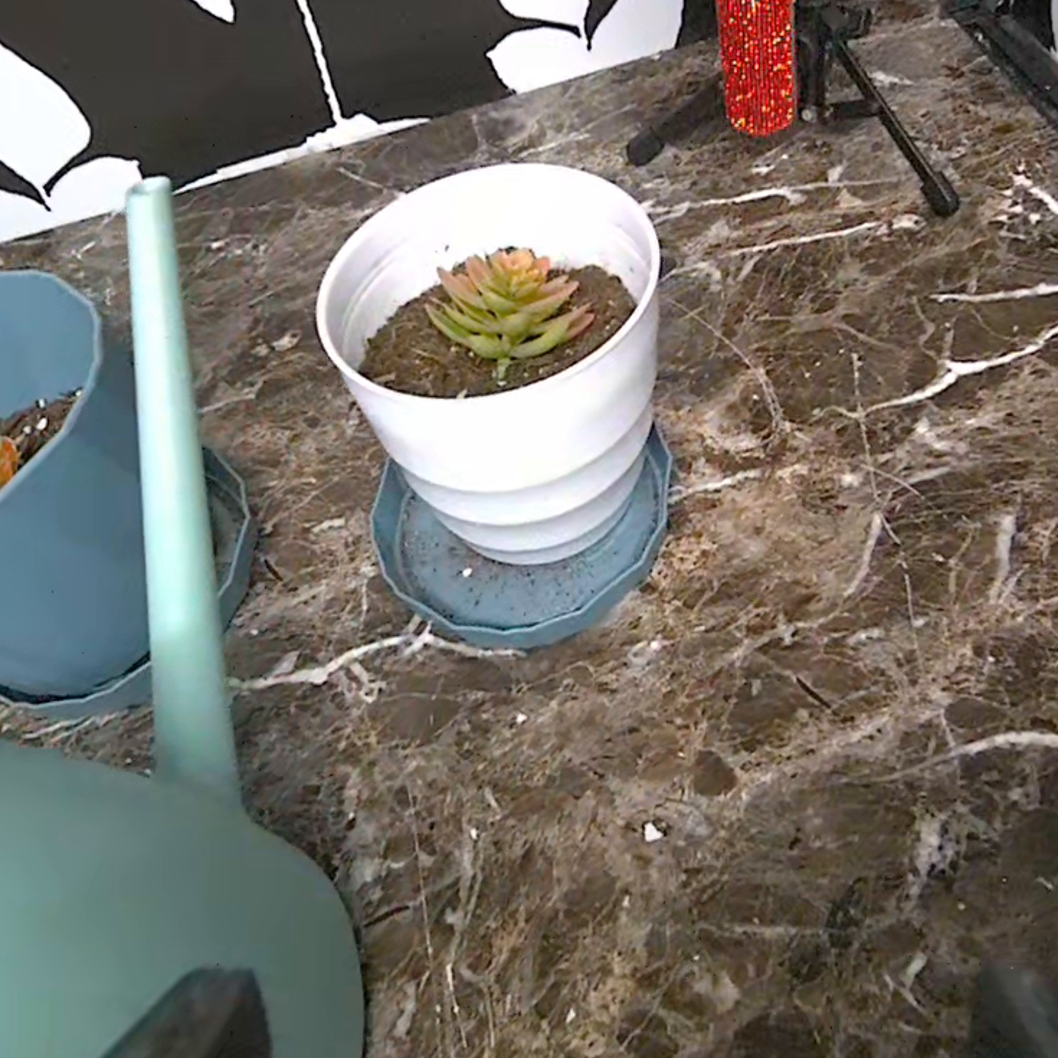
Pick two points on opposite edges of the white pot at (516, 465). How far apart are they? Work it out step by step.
Real span ≈ 12.9 cm
Opposite edges: (328, 356), (654, 369)
Apparent span = √((654 - 328)² + (369 - 356)²) = 326 px
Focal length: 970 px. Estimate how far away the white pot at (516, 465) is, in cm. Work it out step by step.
Distance = focal length · real span / apparent span = 970 · 12.9 / 326 = 38.4 cm
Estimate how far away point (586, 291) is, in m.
0.40
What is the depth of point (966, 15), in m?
0.66
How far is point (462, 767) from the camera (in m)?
0.38
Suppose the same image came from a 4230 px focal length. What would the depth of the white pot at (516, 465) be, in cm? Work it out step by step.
Distance = focal length · real span / apparent span = 4230 · 12.9 / 326 = 167.4 cm
